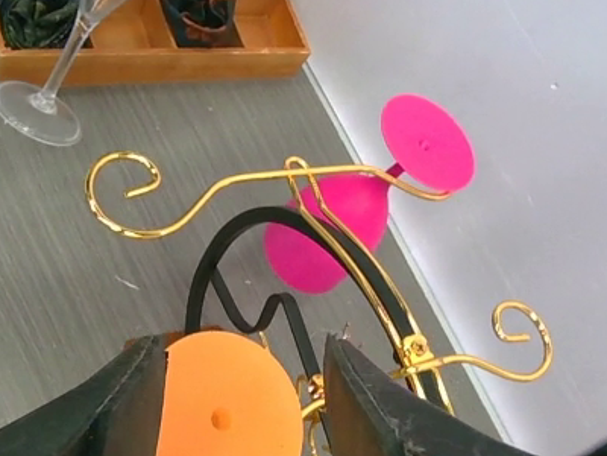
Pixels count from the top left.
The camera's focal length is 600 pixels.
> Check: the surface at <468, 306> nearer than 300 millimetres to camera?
No.
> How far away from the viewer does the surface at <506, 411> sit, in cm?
69.5
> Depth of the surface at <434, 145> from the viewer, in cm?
40.7
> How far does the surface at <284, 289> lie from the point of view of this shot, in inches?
24.1
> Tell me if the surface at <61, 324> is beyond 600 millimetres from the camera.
No.
